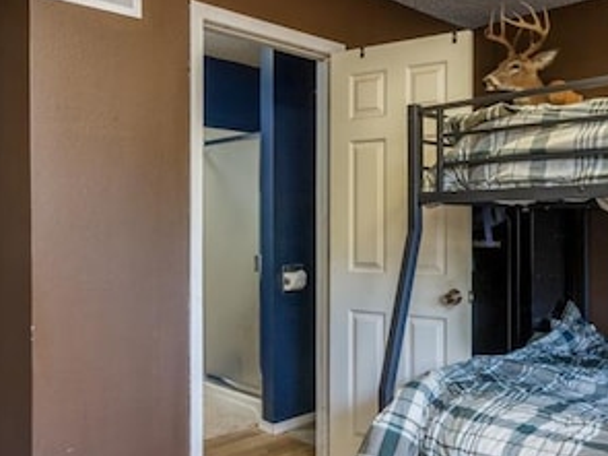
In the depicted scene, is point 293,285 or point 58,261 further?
point 293,285

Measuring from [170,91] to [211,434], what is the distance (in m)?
2.12

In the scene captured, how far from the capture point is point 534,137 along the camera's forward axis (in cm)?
194

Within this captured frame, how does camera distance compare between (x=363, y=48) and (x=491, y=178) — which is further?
(x=363, y=48)

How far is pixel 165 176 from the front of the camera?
2.53 m

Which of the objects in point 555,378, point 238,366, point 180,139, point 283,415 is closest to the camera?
point 555,378

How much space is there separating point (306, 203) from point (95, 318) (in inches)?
73.5

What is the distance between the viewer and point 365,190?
9.67ft

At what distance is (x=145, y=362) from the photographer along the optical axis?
2456mm

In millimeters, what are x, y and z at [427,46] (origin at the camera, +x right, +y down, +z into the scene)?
(564, -813, 2739)

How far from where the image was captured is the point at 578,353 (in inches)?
100

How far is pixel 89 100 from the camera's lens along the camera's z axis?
7.65 ft

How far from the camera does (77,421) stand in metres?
2.28

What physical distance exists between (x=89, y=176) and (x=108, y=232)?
210 millimetres

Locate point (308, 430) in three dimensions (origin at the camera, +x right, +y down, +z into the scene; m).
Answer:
(0.04, 1.24, 3.82)

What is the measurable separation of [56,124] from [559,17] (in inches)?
105

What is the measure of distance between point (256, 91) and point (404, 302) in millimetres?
2470

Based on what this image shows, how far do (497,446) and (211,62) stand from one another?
3.18 meters

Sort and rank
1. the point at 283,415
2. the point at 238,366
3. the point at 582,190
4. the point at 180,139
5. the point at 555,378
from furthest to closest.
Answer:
the point at 238,366 → the point at 283,415 → the point at 180,139 → the point at 555,378 → the point at 582,190

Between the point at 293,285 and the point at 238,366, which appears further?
the point at 238,366

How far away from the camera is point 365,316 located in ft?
9.66

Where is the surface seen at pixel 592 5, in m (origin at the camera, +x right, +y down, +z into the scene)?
(1.58, -1.22, 3.22)

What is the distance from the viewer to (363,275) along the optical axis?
2.95 metres
